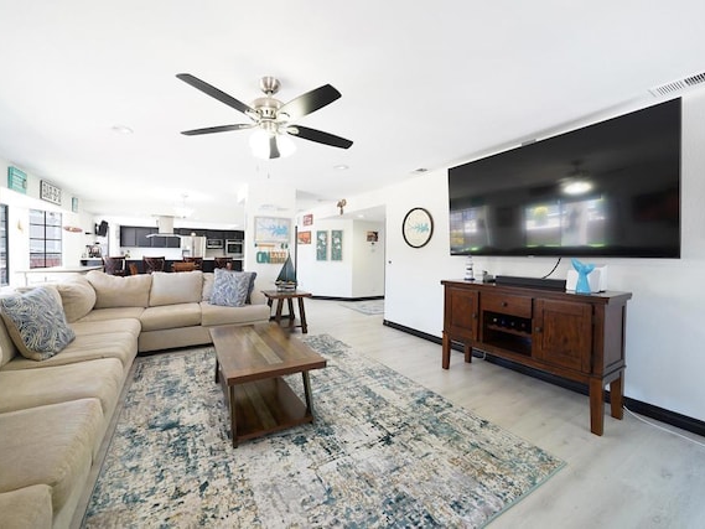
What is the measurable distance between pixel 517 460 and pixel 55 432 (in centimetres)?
229

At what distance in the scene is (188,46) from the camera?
1659mm

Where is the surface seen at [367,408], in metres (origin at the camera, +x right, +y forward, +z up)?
(0.11, 2.28, -1.10)

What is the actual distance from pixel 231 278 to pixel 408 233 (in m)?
2.62

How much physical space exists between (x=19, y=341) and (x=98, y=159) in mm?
2733

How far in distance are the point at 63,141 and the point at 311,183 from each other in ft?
9.77

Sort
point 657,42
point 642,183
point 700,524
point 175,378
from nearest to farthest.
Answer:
point 700,524
point 657,42
point 642,183
point 175,378

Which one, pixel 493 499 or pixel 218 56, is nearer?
pixel 493 499

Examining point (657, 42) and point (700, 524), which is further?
point (657, 42)

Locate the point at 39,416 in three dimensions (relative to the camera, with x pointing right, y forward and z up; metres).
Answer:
(-1.38, 1.26, -0.67)

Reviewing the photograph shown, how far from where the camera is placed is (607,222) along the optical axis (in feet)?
7.56

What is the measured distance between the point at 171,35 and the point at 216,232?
8662 millimetres

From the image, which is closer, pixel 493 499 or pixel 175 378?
pixel 493 499

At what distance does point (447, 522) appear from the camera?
1.34 m

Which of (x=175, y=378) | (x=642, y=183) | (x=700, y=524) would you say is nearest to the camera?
(x=700, y=524)

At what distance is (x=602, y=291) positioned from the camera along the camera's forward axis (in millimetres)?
2281

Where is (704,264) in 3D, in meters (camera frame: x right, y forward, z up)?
(2.37, 2.09, 0.00)

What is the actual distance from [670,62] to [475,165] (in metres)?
1.49

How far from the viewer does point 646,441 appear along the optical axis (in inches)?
78.4

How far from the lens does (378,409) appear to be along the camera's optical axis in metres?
2.27

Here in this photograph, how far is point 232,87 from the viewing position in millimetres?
2068

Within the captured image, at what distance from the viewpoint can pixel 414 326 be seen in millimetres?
4342

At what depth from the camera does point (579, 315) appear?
2.17m
